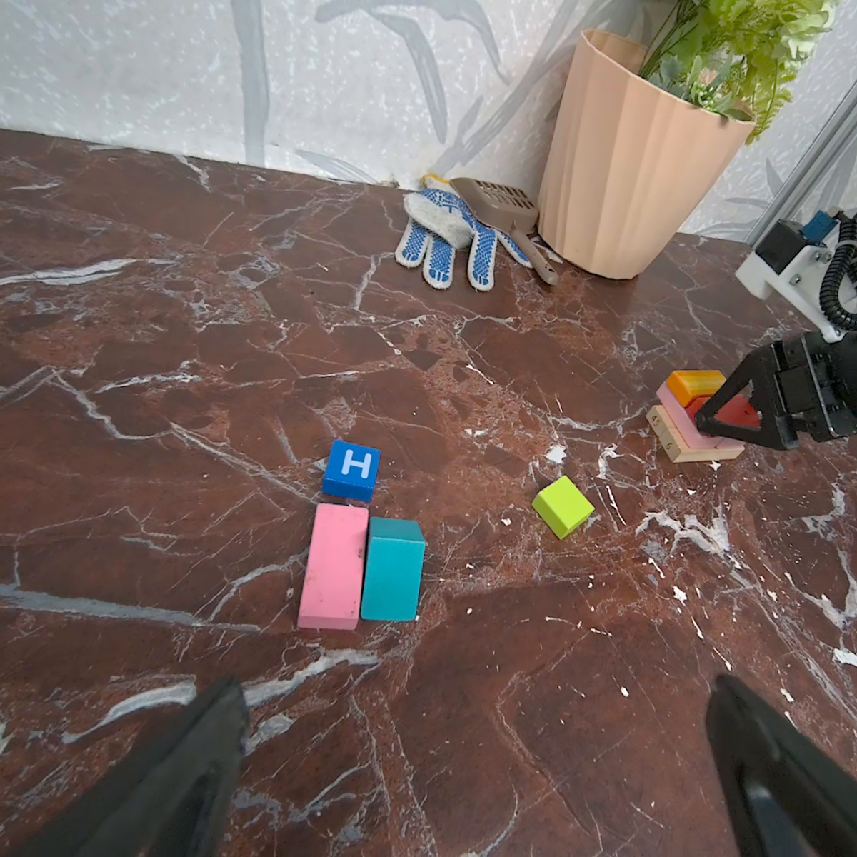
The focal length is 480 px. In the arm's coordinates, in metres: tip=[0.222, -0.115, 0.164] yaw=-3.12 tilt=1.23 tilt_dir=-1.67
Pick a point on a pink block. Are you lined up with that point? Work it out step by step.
Pink block: at (330, 605)
Where the gripper would land if lowered vertically: (359, 814)
Offset right in the image ≈ -0.028 m
Offset up in the image ≈ 0.078 m
Image right, in the arm's axes = (cos(yaw), sin(yaw)) = (cos(-3.12), sin(-3.12)) = (-1.000, -0.022)
Image up, in the arm's axes = (-sin(yaw), cos(yaw)) = (0.022, -1.000)
Move = offset right × image right + offset up × image up = -0.028 × (-1.000, -0.022) + 0.078 × (0.022, -1.000) = (0.030, -0.077) m
Target = tip + move = (0.222, -0.115) + (0.030, -0.077) = (0.252, -0.192) m
Length of the move = √(0.030² + (-0.077)²) = 0.083 m
Lined up (within 0.02 m)? 0.083 ≥ 0.02, so no
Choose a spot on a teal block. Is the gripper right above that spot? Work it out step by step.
Teal block: at (396, 545)
Where the gripper would land if lowered vertically: (359, 814)
Offset right in the image ≈ 0.000 m
Offset up in the image ≈ 0.106 m
Image right, in the arm's axes = (cos(yaw), sin(yaw)) = (cos(-3.12), sin(-3.12)) = (-1.000, -0.022)
Image up, in the arm's axes = (-sin(yaw), cos(yaw)) = (0.022, -1.000)
Move = offset right × image right + offset up × image up = 0.000 × (-1.000, -0.022) + 0.106 × (0.022, -1.000) = (0.002, -0.106) m
Target = tip + move = (0.222, -0.115) + (0.002, -0.106) = (0.224, -0.221) m
Length of the move = √(0.002² + (-0.106)²) = 0.106 m
Lined up (within 0.02 m)? 0.106 ≥ 0.02, so no
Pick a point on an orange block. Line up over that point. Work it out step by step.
Orange block: at (691, 385)
Where the gripper would land if lowered vertically: (359, 814)
Offset right in the image ≈ 0.231 m
Offset up in the image ≈ 0.271 m
Image right, in the arm's axes = (cos(yaw), sin(yaw)) = (cos(-3.12), sin(-3.12)) = (-1.000, -0.022)
Image up, in the arm's axes = (-sin(yaw), cos(yaw)) = (0.022, -1.000)
Move = offset right × image right + offset up × image up = 0.231 × (-1.000, -0.022) + 0.271 × (0.022, -1.000) = (-0.225, -0.276) m
Target = tip + move = (0.222, -0.115) + (-0.225, -0.276) = (-0.003, -0.391) m
Length of the move = √((-0.225)² + (-0.276)²) = 0.356 m
Lined up to begin with (within 0.02 m)? 0.356 ≥ 0.02, so no
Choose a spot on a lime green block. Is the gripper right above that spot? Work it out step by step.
Lime green block: at (563, 507)
Where the gripper would land if lowered vertically: (359, 814)
Offset right in the image ≈ 0.110 m
Offset up in the image ≈ 0.156 m
Image right, in the arm's axes = (cos(yaw), sin(yaw)) = (cos(-3.12), sin(-3.12)) = (-1.000, -0.022)
Image up, in the arm's axes = (-sin(yaw), cos(yaw)) = (0.022, -1.000)
Move = offset right × image right + offset up × image up = 0.110 × (-1.000, -0.022) + 0.156 × (0.022, -1.000) = (-0.107, -0.158) m
Target = tip + move = (0.222, -0.115) + (-0.107, -0.158) = (0.115, -0.273) m
Length of the move = √((-0.107)² + (-0.158)²) = 0.191 m
Lined up (within 0.02 m)? 0.191 ≥ 0.02, so no
